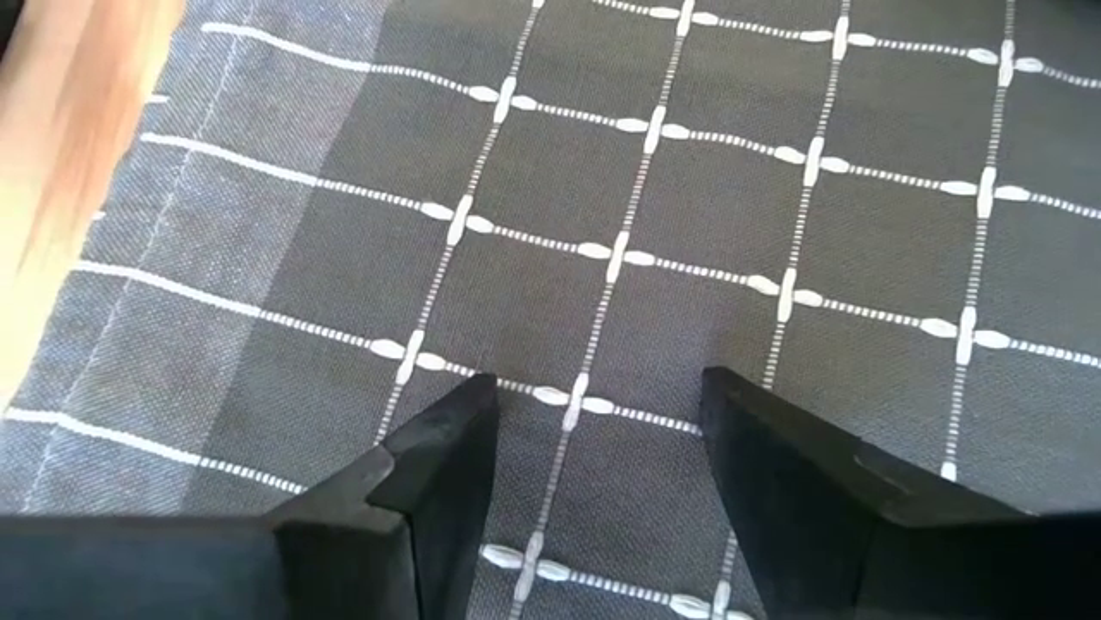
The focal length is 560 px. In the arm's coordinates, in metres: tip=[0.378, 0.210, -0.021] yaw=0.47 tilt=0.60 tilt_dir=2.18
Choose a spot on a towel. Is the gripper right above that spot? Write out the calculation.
Towel: pixel (723, 205)
Going straight down, the gripper lands at: (601, 407)
Gap right in the image ≈ 0.027 m
Gap up in the image ≈ 0.042 m
Image right, in the arm's axes = (cos(yaw), sin(yaw)) = (cos(0.47), sin(0.47)) = (0.892, 0.453)
Image up, in the arm's axes = (-sin(yaw), cos(yaw)) = (-0.453, 0.892)
Move = gap right * image right + gap up * image up = 0.027 * (0.892, 0.453) + 0.042 * (-0.453, 0.892) = (0.005, 0.050) m
New position = tip + move = (0.378, 0.210) + (0.005, 0.050) = (0.383, 0.260) m
Length of the move = sqrt(0.005^2 + 0.050^2) = 0.050 m
Lined up (within 0.02 m)? 0.050 >= 0.02, so no
